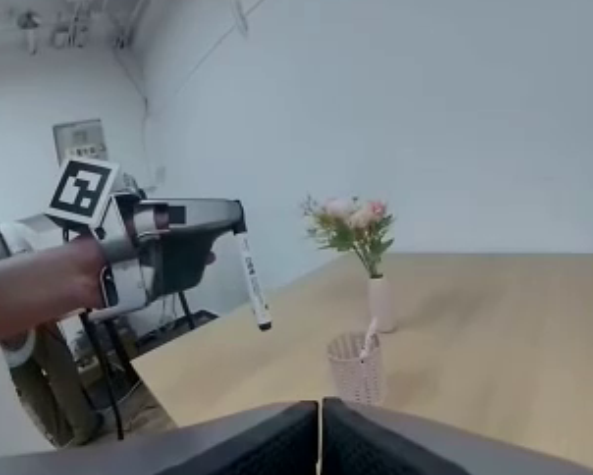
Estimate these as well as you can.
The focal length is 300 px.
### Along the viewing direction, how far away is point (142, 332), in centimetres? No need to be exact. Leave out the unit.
276

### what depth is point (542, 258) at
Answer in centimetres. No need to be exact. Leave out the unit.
75

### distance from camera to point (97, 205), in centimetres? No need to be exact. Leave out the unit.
25

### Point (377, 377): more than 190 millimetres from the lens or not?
Yes.

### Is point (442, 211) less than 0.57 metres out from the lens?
No.

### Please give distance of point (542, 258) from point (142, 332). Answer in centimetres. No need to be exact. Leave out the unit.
321

